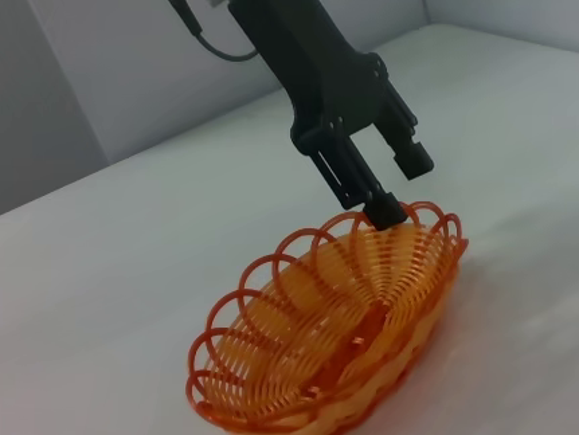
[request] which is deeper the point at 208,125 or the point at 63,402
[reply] the point at 208,125
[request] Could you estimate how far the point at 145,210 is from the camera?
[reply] approximately 72.1 centimeters
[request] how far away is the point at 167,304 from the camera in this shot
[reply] approximately 56.4 centimeters
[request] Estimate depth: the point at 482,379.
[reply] approximately 39.2 centimeters
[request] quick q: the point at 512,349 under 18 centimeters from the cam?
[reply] no
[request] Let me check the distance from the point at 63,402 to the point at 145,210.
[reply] approximately 24.6 centimeters
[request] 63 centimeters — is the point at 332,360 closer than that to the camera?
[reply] yes
